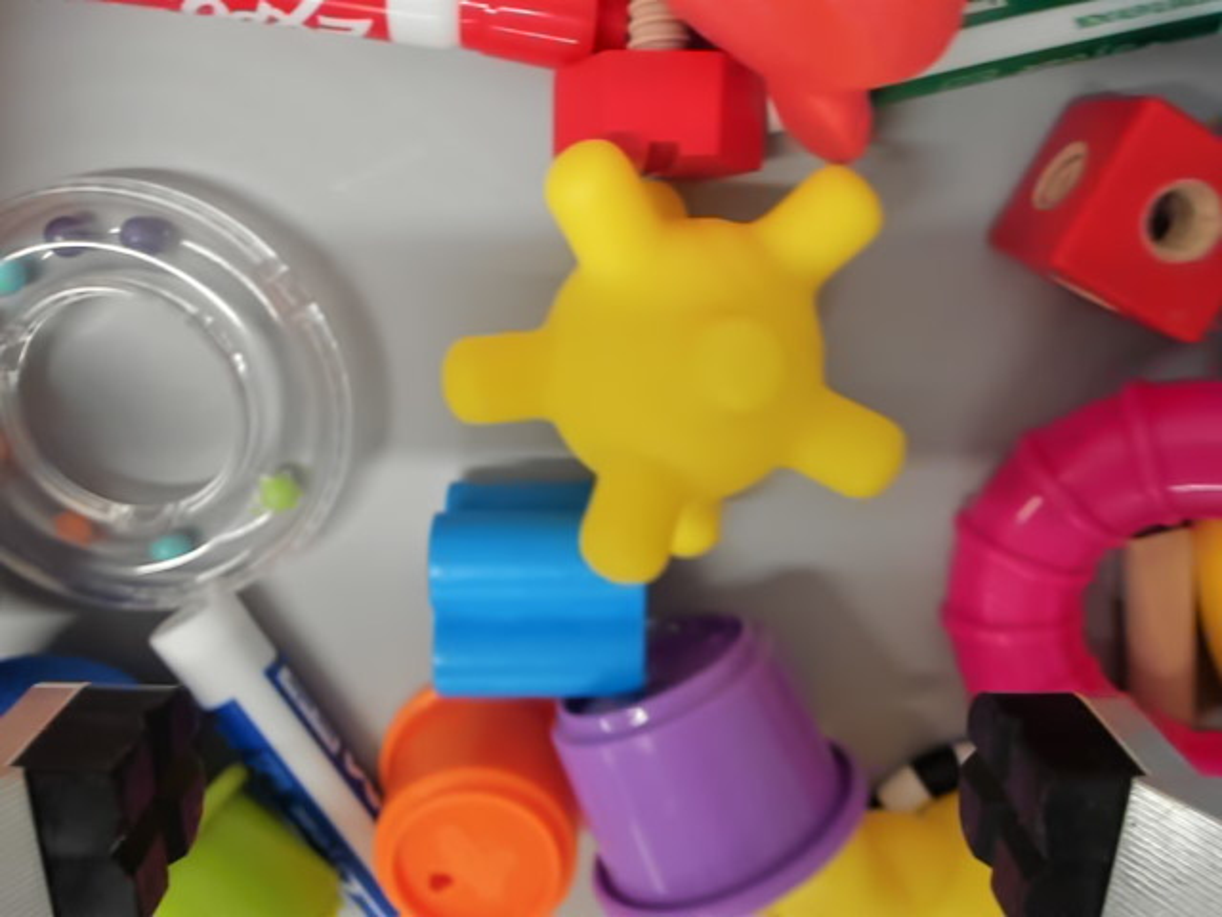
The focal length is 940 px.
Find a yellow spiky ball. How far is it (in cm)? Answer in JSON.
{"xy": [697, 363], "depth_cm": 13.9}
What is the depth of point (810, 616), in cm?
21.5
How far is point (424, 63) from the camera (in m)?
0.18
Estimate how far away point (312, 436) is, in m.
0.20
